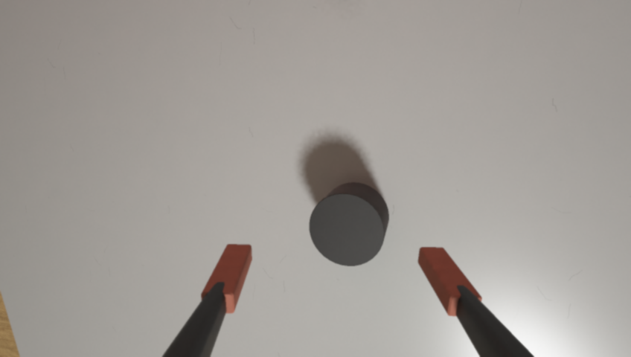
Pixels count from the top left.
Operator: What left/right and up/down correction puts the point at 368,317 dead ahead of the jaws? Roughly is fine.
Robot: The horizontal and vertical correction to target the point at 368,317 is 44 millimetres right and 153 millimetres down.
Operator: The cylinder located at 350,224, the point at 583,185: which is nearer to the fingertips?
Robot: Given the cylinder located at 350,224 and the point at 583,185, the closer one to the gripper is the cylinder located at 350,224.
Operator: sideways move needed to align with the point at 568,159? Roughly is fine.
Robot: The left/right displacement of the point at 568,159 relative to the tool tip is 177 millimetres right.
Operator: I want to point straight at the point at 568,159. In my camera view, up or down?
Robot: To aim directly at the point at 568,159, the end effector must shift, in its own camera frame, up.
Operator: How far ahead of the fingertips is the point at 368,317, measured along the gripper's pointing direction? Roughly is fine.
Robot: The approach depth from the fingertips to the point at 368,317 is about 139 millimetres.
